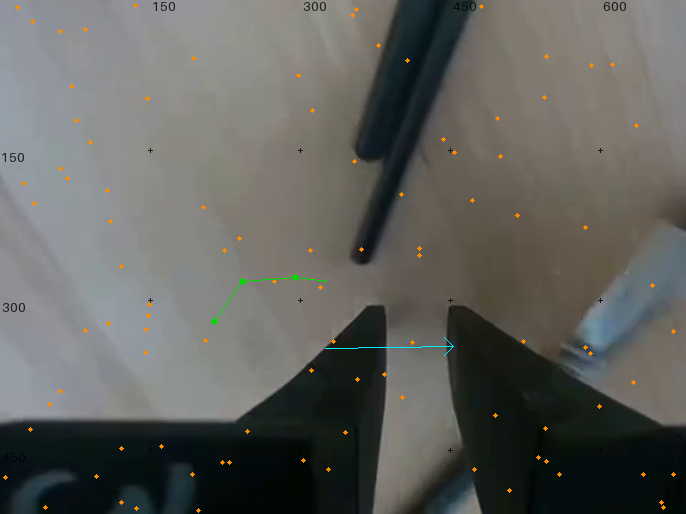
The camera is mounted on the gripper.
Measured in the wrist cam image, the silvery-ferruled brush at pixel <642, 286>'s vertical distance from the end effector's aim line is 0.016m up.
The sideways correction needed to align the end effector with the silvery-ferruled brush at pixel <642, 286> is 0.046m to the right.
